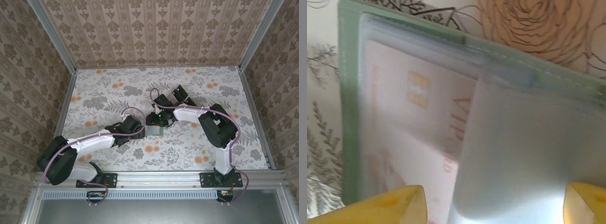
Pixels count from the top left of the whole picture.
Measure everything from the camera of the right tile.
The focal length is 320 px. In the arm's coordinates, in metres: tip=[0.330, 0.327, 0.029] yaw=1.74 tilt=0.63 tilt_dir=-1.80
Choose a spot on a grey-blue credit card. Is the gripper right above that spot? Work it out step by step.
Grey-blue credit card: at (540, 167)
Spot straight below the gripper: (505, 190)
Error right in the image ≈ 0.010 m
Error up in the image ≈ 0.009 m
Image right, in the arm's axes = (cos(yaw), sin(yaw)) = (cos(1.74), sin(1.74)) = (-0.168, 0.986)
Image up, in the arm's axes = (-sin(yaw), cos(yaw)) = (-0.986, -0.168)
Move = error right * image right + error up * image up = 0.010 * (-0.168, 0.986) + 0.009 * (-0.986, -0.168) = (-0.011, 0.008) m
Goal = tip + move = (0.330, 0.327) + (-0.011, 0.008) = (0.319, 0.335) m
Length of the move = sqrt((-0.011)^2 + 0.008^2) = 0.014 m
Lined up (within 0.02 m)? 0.014 < 0.02, so yes
